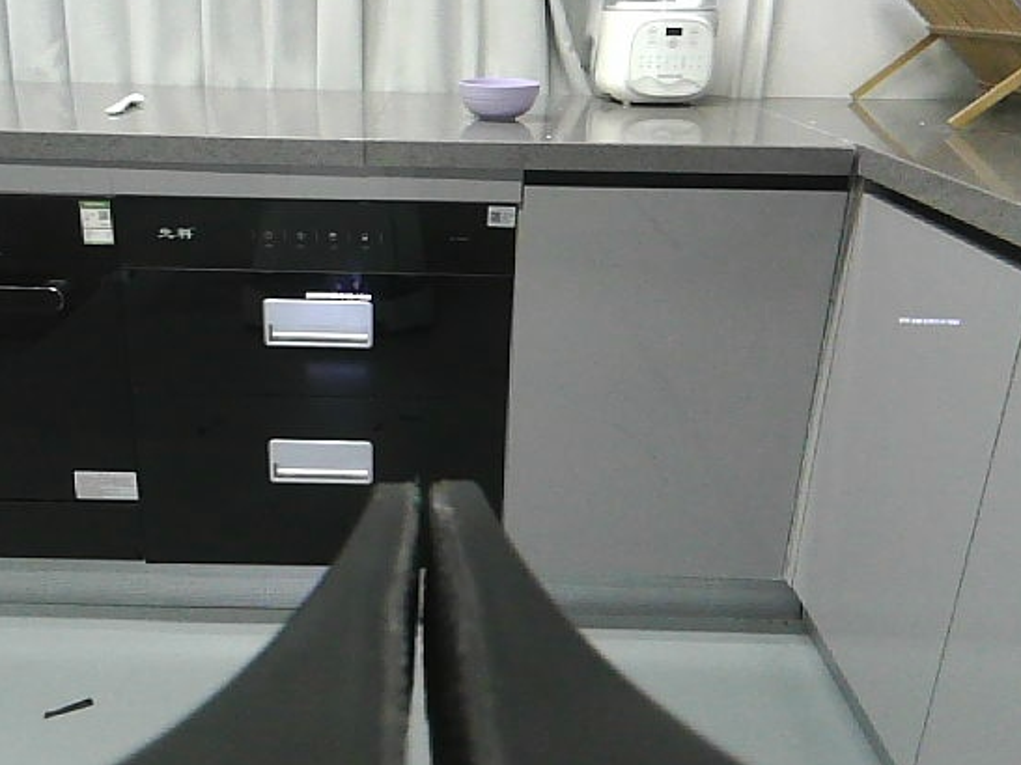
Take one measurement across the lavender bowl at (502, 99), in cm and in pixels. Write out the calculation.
True size ≈ 11.2 cm
Edges: (463, 99), (534, 99)
Apparent size = 534 - 463 = 71 px
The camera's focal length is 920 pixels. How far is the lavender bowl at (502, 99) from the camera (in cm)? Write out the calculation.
Depth = focal length * true size / apparent size = 920 * 11.2 / 71 = 145.1 cm
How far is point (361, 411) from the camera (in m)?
1.457
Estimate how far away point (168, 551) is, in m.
1.556
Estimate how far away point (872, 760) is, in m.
1.309
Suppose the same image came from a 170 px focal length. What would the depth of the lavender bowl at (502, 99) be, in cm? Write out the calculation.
Depth = focal length * true size / apparent size = 170 * 11.2 / 71 = 26.8 cm
